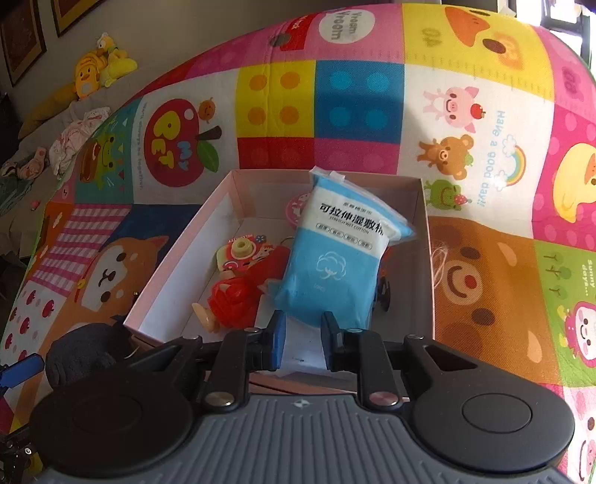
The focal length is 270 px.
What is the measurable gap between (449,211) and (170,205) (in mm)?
378

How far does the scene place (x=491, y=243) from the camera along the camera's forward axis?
0.262 metres

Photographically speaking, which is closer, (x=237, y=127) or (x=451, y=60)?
(x=451, y=60)

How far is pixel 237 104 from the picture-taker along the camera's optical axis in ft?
0.993

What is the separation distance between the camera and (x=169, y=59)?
31.41 inches

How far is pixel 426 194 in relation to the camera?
30.9 cm

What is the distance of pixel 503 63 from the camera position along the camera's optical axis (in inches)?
7.84

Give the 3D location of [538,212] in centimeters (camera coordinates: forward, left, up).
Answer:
(27.0, -31.7, 5.2)

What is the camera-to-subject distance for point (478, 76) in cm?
21.7

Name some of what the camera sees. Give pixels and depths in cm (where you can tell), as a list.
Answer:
- small round toy [244,250]: 25.2 cm
- mat [466,93]: 23.1 cm
- blue cotton pack [335,261]
- red plastic toy [235,302]: 19.2 cm
- box [179,268]: 21.4 cm

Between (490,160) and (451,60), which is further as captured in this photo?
(490,160)

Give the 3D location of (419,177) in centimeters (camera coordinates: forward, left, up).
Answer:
(30.3, -14.1, 8.9)

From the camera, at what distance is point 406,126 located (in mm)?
270

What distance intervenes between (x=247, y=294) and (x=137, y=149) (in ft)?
1.104

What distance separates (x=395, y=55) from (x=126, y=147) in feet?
1.362

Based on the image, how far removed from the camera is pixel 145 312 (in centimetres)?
17.7

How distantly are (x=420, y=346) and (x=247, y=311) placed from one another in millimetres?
135
